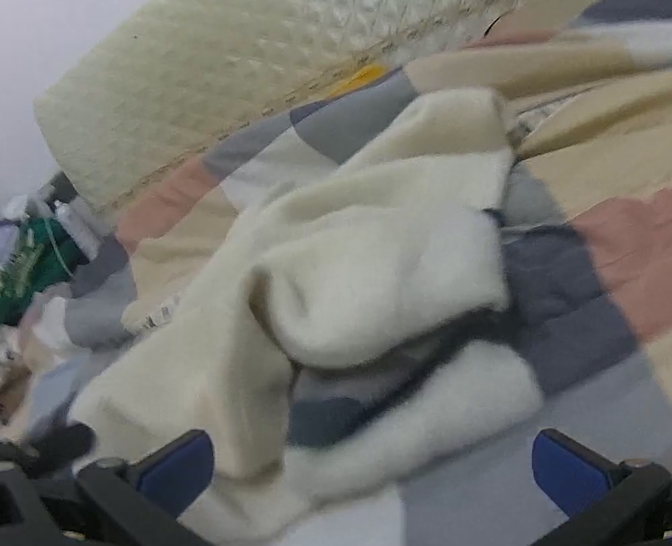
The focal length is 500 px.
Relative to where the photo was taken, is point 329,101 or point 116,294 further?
point 116,294

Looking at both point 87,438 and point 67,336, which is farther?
point 67,336

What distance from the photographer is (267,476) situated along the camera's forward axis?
32.3 cm

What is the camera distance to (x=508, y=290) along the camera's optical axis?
373 mm

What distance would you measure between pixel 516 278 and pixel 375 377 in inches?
6.11

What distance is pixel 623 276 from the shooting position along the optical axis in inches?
12.38

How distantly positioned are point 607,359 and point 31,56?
56.40 inches

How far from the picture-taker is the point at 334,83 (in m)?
0.979

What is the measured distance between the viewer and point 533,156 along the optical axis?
0.505m

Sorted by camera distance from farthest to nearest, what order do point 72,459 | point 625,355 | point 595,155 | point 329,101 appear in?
point 329,101 > point 595,155 > point 625,355 > point 72,459

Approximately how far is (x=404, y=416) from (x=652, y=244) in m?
0.229

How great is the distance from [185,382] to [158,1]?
0.912 m

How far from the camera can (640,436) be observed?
0.696ft

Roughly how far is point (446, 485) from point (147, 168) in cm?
105.6

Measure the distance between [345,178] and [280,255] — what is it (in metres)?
0.185

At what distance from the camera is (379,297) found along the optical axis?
293mm

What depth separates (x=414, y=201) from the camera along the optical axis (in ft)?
1.548

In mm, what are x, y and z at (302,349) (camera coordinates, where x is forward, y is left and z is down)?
(307, 21, 47)

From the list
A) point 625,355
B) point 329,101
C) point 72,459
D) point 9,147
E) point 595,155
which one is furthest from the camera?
point 9,147

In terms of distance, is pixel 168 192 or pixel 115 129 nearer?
pixel 168 192

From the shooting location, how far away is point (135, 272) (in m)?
0.801

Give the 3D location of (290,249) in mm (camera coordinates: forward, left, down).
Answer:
(351, 32, -17)

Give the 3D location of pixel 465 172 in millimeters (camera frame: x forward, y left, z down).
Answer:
(462, -123, -98)
